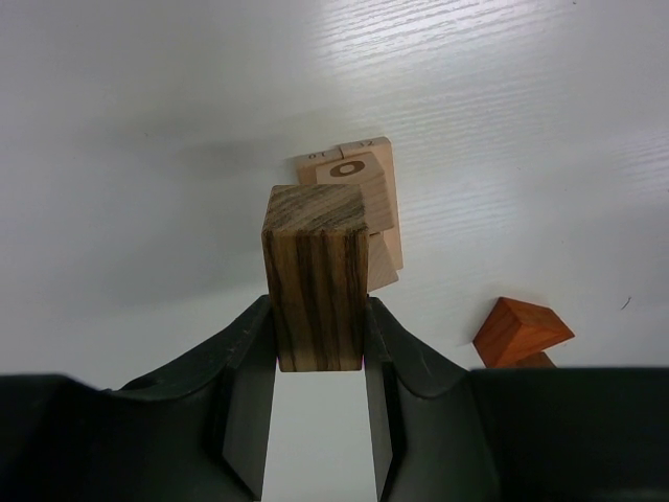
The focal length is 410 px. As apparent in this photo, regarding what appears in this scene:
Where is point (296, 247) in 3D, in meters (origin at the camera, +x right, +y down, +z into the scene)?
(-0.012, -0.001, 0.118)

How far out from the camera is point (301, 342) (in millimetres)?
137

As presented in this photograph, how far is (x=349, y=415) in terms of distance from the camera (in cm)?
31.5

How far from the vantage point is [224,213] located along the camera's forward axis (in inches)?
8.89

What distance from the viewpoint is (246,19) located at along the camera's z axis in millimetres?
182

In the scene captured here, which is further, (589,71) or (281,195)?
(589,71)

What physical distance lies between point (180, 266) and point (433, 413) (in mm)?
219

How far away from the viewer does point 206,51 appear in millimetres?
187

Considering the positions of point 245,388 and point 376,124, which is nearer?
point 245,388

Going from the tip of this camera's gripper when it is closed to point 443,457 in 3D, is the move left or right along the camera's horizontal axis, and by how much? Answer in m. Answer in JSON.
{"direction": "right", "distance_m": 0.019}

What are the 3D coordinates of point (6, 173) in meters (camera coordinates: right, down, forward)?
(-0.167, -0.039, 0.205)

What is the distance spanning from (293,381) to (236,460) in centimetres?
21.1

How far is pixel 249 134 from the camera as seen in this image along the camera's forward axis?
206mm

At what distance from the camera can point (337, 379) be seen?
0.294 m

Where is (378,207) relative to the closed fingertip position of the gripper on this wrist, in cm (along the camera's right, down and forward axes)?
(2.5, -3.8, 3.7)

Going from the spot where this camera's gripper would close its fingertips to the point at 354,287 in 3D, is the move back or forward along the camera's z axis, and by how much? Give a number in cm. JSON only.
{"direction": "back", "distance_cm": 2.3}

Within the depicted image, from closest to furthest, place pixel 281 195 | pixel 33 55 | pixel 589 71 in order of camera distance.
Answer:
pixel 281 195, pixel 33 55, pixel 589 71

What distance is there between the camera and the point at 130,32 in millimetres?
181

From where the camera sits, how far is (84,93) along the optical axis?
0.190 meters

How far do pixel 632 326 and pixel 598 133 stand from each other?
0.159 metres

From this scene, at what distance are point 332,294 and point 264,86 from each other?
12.0 cm

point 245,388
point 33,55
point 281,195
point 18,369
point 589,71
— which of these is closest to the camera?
point 245,388

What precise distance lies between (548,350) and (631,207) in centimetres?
11.6

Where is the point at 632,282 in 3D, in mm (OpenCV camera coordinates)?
(201, 22, 277)

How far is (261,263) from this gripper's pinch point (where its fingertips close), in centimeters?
10.2

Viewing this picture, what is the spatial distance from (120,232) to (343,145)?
0.132 metres

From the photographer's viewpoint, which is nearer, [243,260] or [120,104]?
[120,104]
